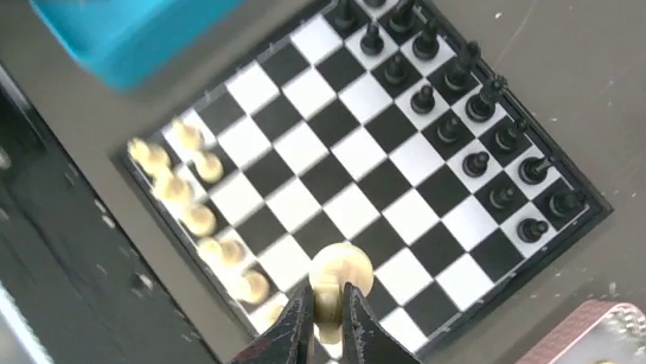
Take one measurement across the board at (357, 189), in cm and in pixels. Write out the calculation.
Physical size: about 28.4 cm
Edge pixels: (222, 297), (498, 79)
Size in pixels = sqrt((498 - 222)^2 + (297 - 79)^2) = 352 px
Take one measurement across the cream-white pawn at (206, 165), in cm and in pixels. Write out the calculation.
Physical size: about 3.0 cm
Edge pixels: (195, 154), (219, 178)
Size in pixels = sqrt((219 - 195)^2 + (178 - 154)^2) = 34 px
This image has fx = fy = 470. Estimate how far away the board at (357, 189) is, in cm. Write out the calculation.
Distance from the camera = focal length * physical size / size in pixels = 470 * 28.4 / 352 = 37.9 cm
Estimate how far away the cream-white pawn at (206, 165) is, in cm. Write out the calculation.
Distance from the camera = focal length * physical size / size in pixels = 470 * 3.0 / 34 = 41.5 cm
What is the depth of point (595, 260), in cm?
41.1
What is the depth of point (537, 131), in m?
0.40
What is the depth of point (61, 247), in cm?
41.9
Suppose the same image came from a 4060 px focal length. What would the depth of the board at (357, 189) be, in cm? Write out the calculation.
Distance from the camera = focal length * physical size / size in pixels = 4060 * 28.4 / 352 = 327.6 cm
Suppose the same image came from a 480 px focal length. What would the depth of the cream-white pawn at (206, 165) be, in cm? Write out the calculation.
Distance from the camera = focal length * physical size / size in pixels = 480 * 3.0 / 34 = 42.4 cm
